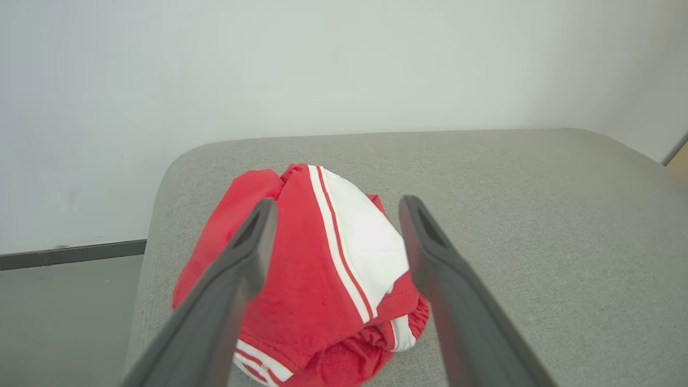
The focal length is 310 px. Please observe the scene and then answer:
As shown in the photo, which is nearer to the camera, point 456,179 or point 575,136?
point 456,179

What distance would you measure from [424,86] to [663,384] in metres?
0.50

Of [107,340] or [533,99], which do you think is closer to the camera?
[107,340]

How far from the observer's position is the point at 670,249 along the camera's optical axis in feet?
1.33

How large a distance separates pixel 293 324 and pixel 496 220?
314mm

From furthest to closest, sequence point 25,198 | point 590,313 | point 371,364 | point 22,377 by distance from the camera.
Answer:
point 25,198, point 22,377, point 590,313, point 371,364

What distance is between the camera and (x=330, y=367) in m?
0.19

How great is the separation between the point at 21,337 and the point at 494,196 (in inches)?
31.57

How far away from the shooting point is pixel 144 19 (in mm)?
409

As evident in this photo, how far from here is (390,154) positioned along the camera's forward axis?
0.46 metres

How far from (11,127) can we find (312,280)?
0.63 meters

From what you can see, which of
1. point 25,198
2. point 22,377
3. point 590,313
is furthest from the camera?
point 25,198

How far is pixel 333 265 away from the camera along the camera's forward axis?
0.17 meters

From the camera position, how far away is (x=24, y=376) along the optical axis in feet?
1.43

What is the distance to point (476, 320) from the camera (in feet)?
0.22

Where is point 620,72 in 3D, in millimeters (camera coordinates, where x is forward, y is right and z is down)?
(671, 584, -255)

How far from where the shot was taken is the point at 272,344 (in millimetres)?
159

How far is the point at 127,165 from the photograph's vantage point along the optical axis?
0.56 metres

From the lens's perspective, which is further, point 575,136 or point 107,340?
point 575,136

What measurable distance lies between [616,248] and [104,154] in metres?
0.80

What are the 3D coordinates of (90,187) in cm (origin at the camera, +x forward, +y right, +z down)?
(57.0, -50.1, -1.2)

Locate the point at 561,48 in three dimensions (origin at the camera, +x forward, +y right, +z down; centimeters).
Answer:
(59.8, 40.9, -27.3)

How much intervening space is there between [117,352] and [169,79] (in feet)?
1.55
